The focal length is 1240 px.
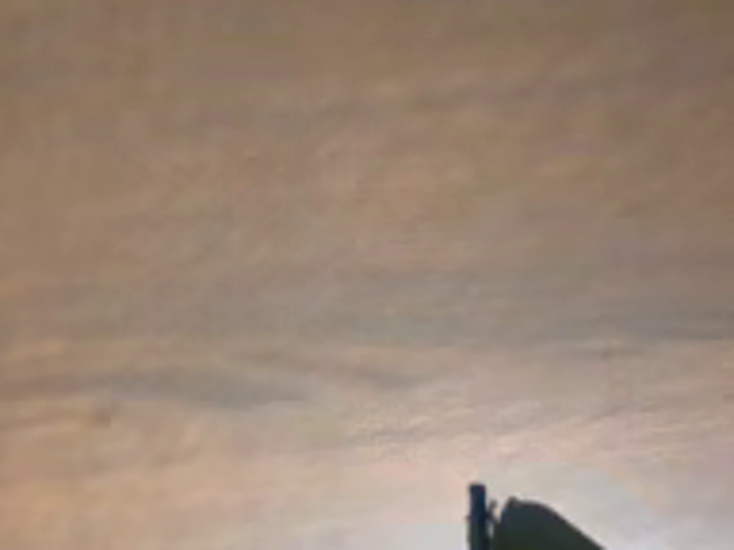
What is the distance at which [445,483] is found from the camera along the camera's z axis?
1.384ft

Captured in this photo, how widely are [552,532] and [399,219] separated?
0.327 metres

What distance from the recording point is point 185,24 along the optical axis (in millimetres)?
398

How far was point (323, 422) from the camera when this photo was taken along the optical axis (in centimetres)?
41.2

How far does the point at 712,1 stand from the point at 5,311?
0.259 metres

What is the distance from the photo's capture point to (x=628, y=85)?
0.436 meters

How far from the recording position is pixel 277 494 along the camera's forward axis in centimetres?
40.8

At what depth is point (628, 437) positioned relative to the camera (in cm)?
43.7

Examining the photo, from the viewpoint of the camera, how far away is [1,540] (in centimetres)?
38.6

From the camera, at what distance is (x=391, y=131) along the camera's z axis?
41.6 centimetres

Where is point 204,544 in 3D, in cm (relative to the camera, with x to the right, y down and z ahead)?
(-5.2, 8.4, 40.3)

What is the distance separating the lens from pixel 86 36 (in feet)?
1.277

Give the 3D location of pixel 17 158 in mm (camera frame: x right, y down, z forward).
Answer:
(-111, -36, 384)

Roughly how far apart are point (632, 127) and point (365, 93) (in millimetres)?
91

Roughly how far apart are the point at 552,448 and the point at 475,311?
50mm

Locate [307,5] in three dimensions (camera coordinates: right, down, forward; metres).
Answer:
(-0.020, -0.089, 0.408)

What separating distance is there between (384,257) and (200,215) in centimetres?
6.1
